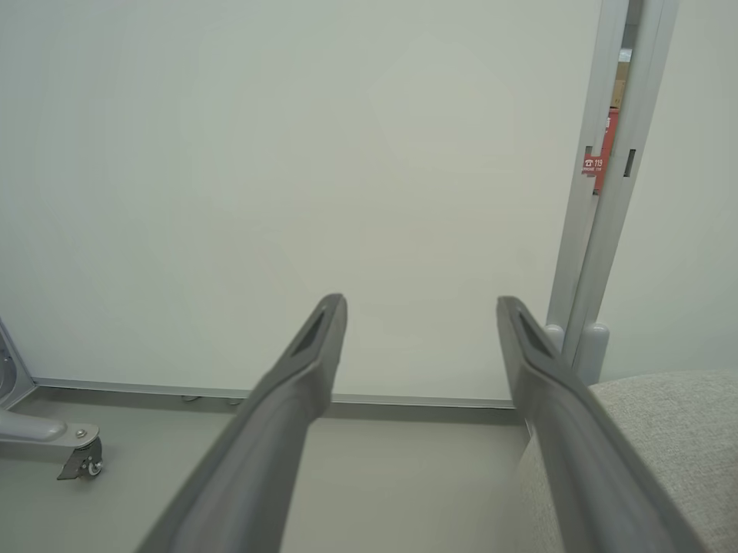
[request] Which is farther from the spot the photo was taken from, the spot at pixel (x=59, y=240) or the spot at pixel (x=703, y=222)?
[reply] The spot at pixel (x=59, y=240).
[request] between the spot at pixel (x=44, y=333) and the spot at pixel (x=551, y=49) which is further from camera
[reply] The spot at pixel (x=44, y=333).
[request] between the spot at pixel (x=261, y=338) and the spot at pixel (x=493, y=97) which is further from camera
[reply] The spot at pixel (x=261, y=338).
[request] Depth estimate for the spot at pixel (x=104, y=529), please.
[reply] Approximately 557 millimetres.
